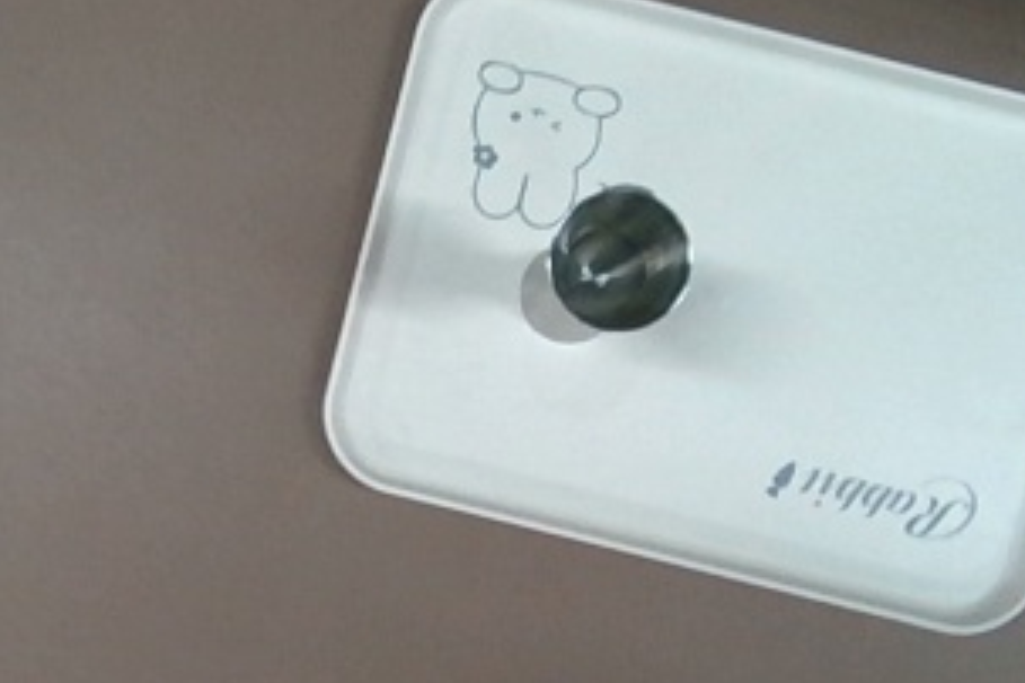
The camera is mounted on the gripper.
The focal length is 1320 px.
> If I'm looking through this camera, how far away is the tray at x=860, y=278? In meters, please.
0.544 m
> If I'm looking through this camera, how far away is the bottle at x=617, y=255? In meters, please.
0.431 m
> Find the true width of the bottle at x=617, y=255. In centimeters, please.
4.5 cm
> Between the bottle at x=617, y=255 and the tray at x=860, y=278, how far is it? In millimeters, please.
170 mm
